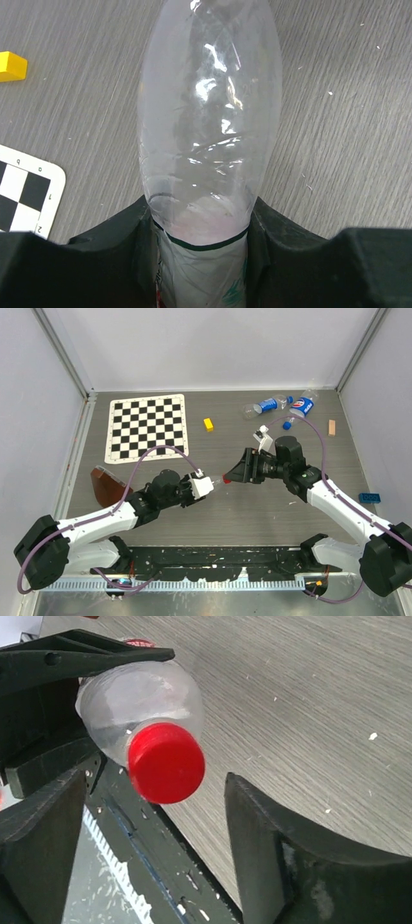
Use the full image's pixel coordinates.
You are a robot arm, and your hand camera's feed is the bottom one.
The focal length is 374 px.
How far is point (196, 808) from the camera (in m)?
0.371
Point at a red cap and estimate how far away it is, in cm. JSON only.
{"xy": [165, 763], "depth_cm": 14.9}
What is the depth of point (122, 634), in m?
0.473
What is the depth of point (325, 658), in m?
0.269
